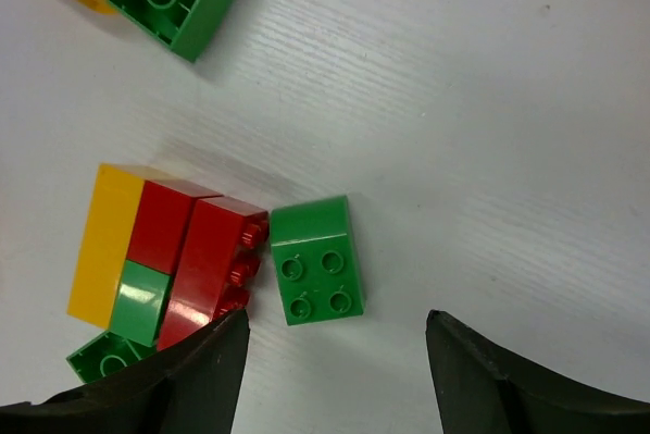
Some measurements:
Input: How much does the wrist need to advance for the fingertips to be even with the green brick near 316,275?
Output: 0.022 metres along the approach axis.
